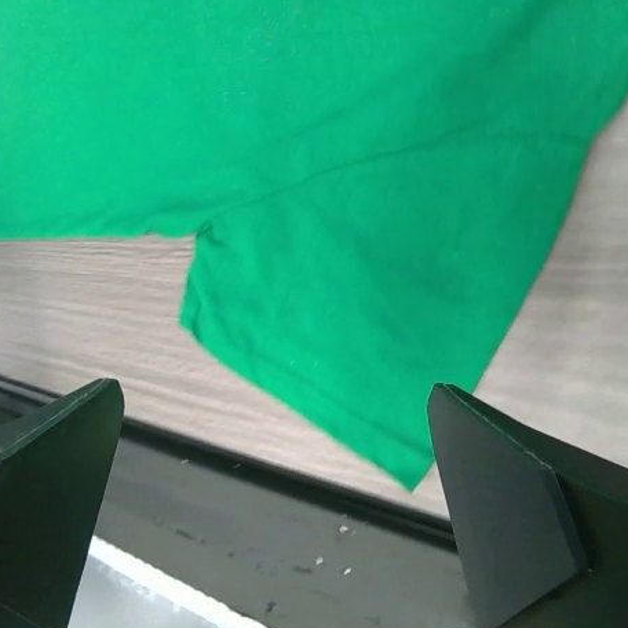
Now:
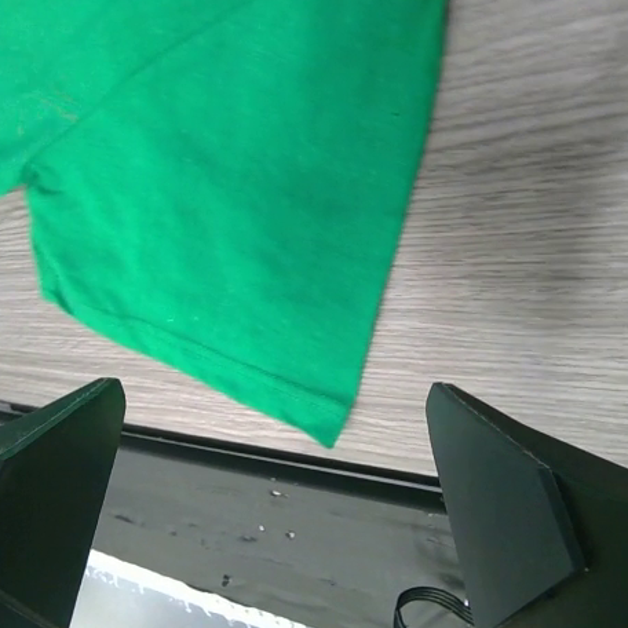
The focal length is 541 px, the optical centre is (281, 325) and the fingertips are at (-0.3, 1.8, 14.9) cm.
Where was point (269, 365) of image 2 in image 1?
[370, 413]
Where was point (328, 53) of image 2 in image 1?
[484, 191]
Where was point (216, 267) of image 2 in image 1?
[346, 327]
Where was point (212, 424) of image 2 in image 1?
[300, 458]
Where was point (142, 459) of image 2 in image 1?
[222, 481]
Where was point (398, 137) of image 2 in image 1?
[524, 257]
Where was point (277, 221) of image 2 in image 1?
[409, 300]
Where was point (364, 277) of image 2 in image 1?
[472, 356]
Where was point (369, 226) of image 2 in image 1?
[485, 318]
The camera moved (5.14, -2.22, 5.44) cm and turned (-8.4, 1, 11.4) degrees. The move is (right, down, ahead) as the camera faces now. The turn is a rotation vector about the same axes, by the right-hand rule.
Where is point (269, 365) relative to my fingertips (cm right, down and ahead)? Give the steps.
Same point in image 1: (370, 413)
Lens distortion: small
Corrected for the turn = (370, 413) rotated by (8.4, -1, -11.4) degrees = (367, 315)
Parallax in x = 367 − 269 = 98 px
Pixels from centre = 367 − 281 = 86 px
Depth = (focal length × move right − pixels from centre × move ahead) ÷ parallax = (541 × 5.14 − 86 × 5.44) ÷ 98 = (2780.74 − 467.84) ÷ 98 = 2312.9 ÷ 98 = 23.6 cm
Right of the camera = (x − centre x) × depth ÷ focal length = (269 − 281) × 23.6 ÷ 541 = -0.5 cm
Down from the camera = (y − centre y) × depth ÷ focal length = (365 − 325) × 23.6 ÷ 541 = 1.7 cm
From the fingertips = (right, down, depth) − fingertips = (-0.5, 1.7, 23.6) − (-0.3, 1.8, 14.9) = (-0.2, -0.1, 8.7) cm
Would the fingertips close on that exact spot? no
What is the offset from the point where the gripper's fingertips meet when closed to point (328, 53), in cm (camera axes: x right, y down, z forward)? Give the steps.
Same point in image 1: (484, 191)
Lens distortion: small
Corrected for the turn = (484, 191) rotated by (8.4, -1, -11.4) degrees = (444, 65)
Parallax in x = 444 − 328 = 116 px
Pixels from centre = 444 − 281 = 163 px
Depth = (focal length × move right − pixels from centre × move ahead) ÷ parallax = (541 × 5.14 − 163 × 5.44) ÷ 116 = (2780.74 − 886.72) ÷ 116 = 1894.02 ÷ 116 = 16.3 cm
Right of the camera = (x − centre x) × depth ÷ focal length = (328 − 281) × 16.3 ÷ 541 = 1.4 cm
Down from the camera = (y − centre y) × depth ÷ focal length = (53 − 325) × 16.3 ÷ 541 = -8.2 cm
From the fingertips = (right, down, depth) − fingertips = (1.4, -8.2, 16.3) − (-0.3, 1.8, 14.9) = (1.7, -10.0, 1.4) cm
Would the fingertips close on that exact spot? no
